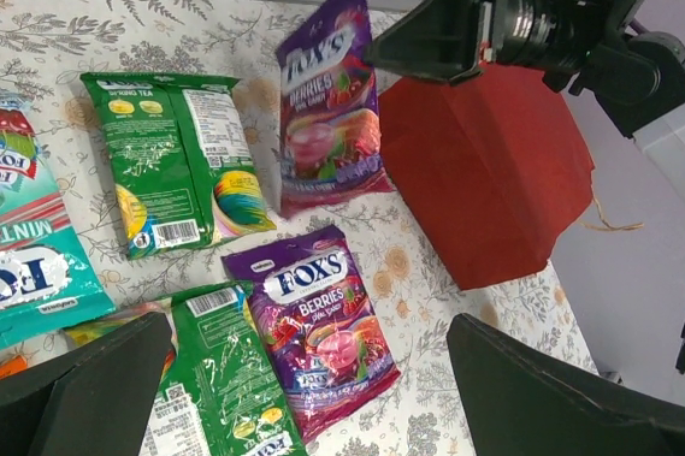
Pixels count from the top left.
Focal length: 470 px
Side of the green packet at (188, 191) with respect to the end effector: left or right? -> left
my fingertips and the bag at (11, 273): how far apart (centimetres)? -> 23.2
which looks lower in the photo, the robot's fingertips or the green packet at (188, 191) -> the robot's fingertips
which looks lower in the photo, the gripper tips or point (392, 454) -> point (392, 454)
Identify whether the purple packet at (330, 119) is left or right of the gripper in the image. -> right
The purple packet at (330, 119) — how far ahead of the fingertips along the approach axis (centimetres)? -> 24.9
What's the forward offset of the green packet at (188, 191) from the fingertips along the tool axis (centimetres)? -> 20.2
